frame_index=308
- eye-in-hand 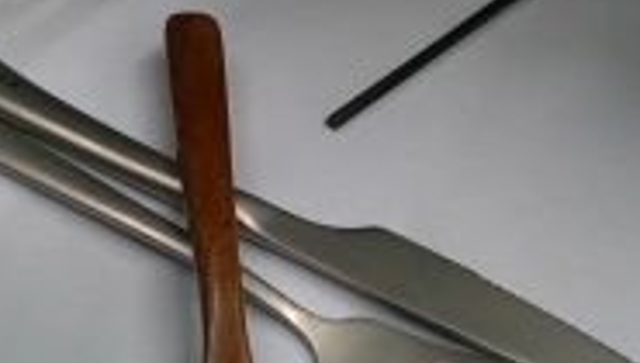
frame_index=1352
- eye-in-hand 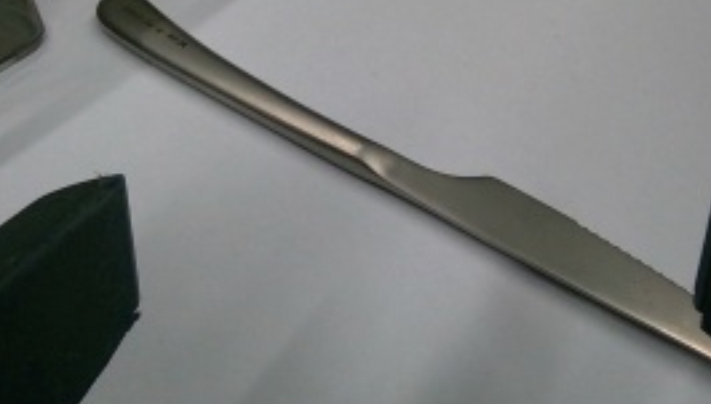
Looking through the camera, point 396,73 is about 7.6 inches away.
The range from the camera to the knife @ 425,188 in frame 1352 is 6.4 inches.
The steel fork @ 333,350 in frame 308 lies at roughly 6.7 inches from the camera.
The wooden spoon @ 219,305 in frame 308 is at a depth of 6.2 inches.
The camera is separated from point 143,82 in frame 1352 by 7.1 inches.
